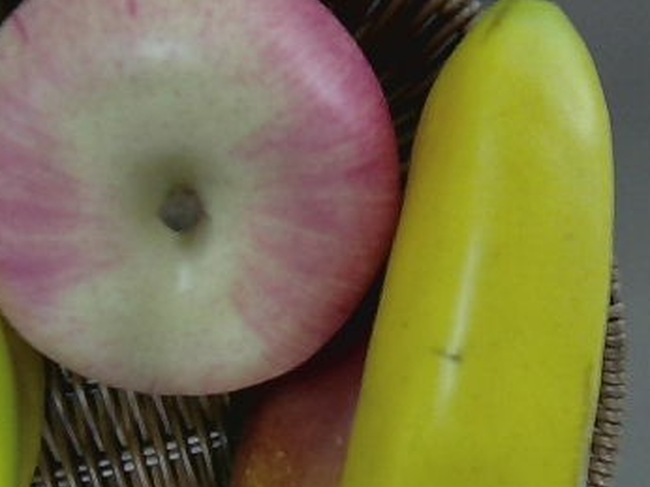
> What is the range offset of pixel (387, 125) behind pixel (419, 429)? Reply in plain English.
Compared with pixel (419, 429), pixel (387, 125) is farther from the lens by 2.6 cm.
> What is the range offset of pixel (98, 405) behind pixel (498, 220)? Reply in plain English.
Compared with pixel (498, 220), pixel (98, 405) is farther from the lens by 8.2 cm.
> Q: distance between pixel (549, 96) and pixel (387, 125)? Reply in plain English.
The Euclidean distance from pixel (549, 96) to pixel (387, 125) measures 2.9 cm.
